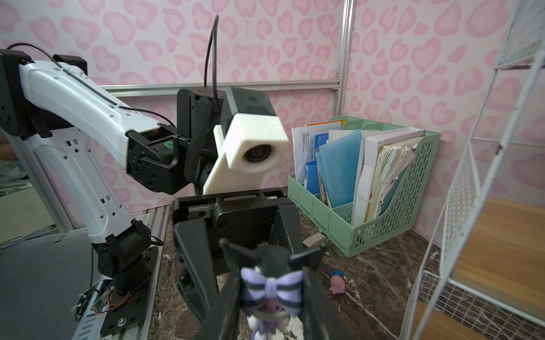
If you measured straight from the bench at (383, 294) to the mint organizer at (383, 223) with a ruler, what would you get?
1) 6.5 in
2) 3.6 in
3) 22.0 in
4) 12.0 in

1) 6.5 in

Assess if the mint organizer at (383, 223) is at a larger distance from the camera than the black toy at (272, 259).
1) Yes
2) No

1) Yes

Distance of the point at (258, 161) from the lens?
1) 50.9 in
2) 4.9 in
3) 10.7 in
4) 23.3 in

2) 4.9 in

